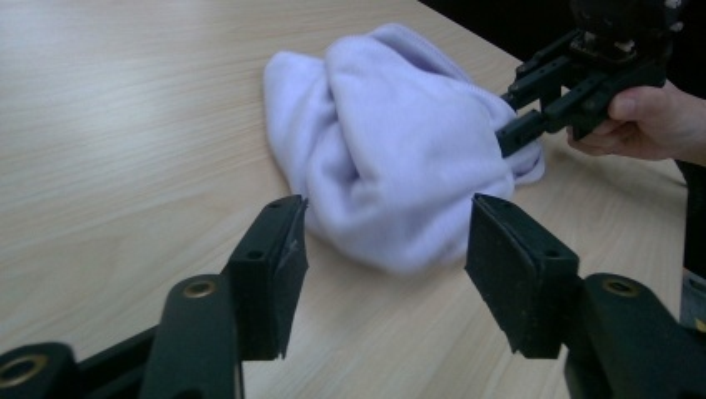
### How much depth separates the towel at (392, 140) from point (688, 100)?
roughly 2.6 inches

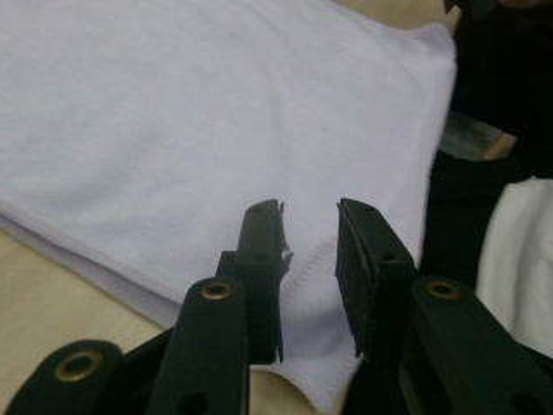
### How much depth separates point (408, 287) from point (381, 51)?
roughly 10.3 inches

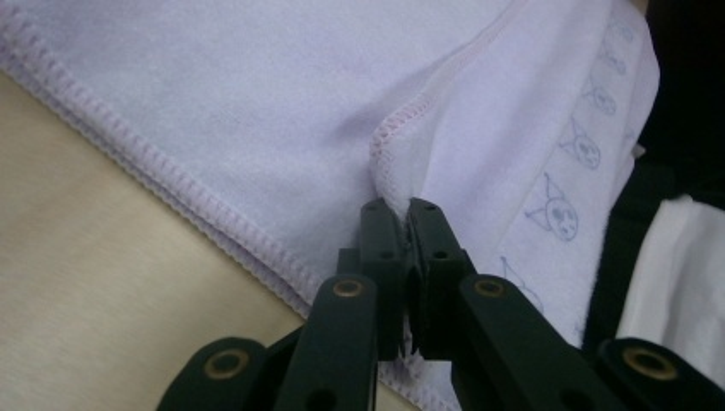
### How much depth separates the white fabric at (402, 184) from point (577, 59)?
roughly 3.6 inches

